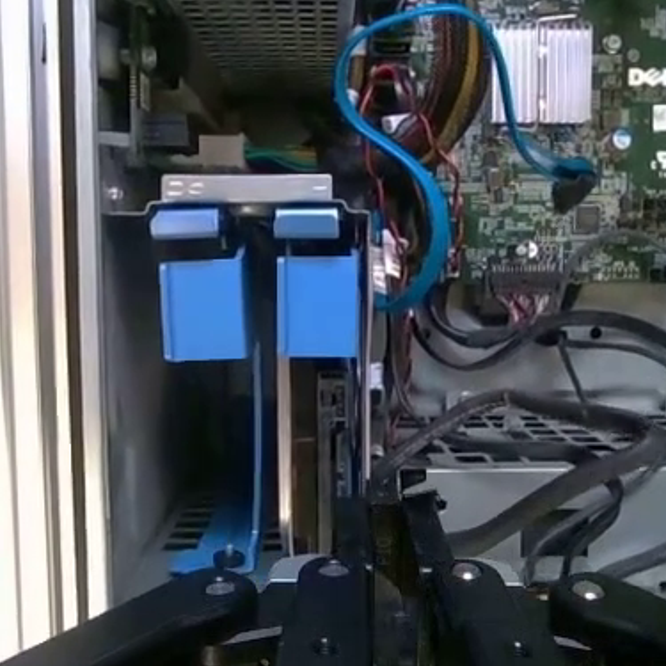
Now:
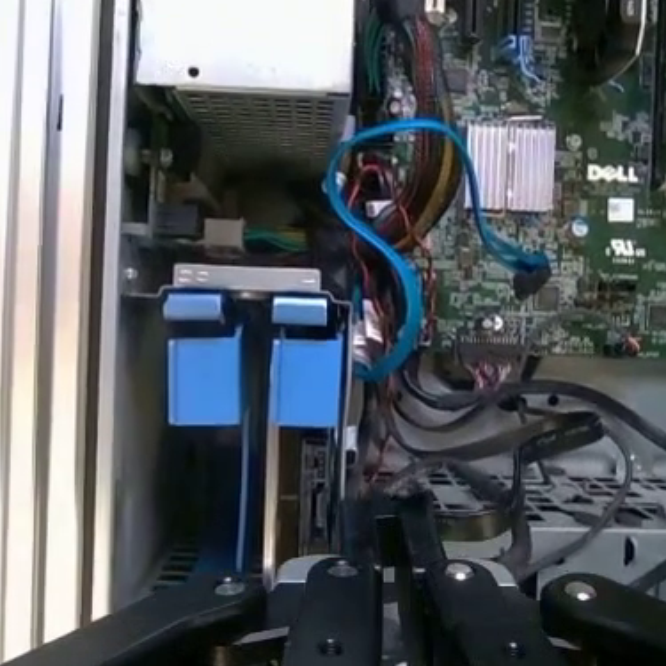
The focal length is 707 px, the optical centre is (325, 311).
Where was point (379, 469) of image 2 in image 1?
[404, 415]
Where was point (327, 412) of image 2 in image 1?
[344, 340]
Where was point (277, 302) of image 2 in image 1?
[281, 214]
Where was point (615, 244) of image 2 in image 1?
[661, 156]
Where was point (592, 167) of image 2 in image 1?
[633, 71]
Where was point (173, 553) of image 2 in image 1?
[186, 507]
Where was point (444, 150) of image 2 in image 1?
[469, 46]
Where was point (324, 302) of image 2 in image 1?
[335, 212]
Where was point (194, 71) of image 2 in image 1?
out of view
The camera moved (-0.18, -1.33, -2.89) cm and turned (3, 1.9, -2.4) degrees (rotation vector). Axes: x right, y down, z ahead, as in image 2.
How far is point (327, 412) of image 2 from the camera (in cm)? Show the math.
Match in image 1: (344, 340)
Lens distortion: small
Without the rotation = (344, 340) rotated by (-3, -1.9, 2.4) degrees = (319, 377)
Parallax in y = 377 - 412 = -35 px
Pixels from centre = 377 - 311 = 66 px
Depth = (focal length · move down - pixels from centre · move ahead) / parallax = (707 · (-1.33) - 66 · (-2.89)) / (-35) = (-940.31 - (-190.74)) / (-35) = -749.57 / (-35) = 21.4 cm
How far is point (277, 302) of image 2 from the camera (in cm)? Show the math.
Match in image 1: (281, 214)
Lens distortion: small
Without the rotation = (281, 214) rotated by (-3, -1.9, 2.4) degrees = (261, 249)
Parallax in y = 249 - 302 = -53 px
Pixels from centre = 249 - 311 = -62 px
Depth = (focal length · move down - pixels from centre · move ahead) / parallax = (707 · (-1.33) - (-62) · (-2.89)) / (-53) = (-940.31 - 179.18) / (-53) = -1119.49 / (-53) = 21.1 cm
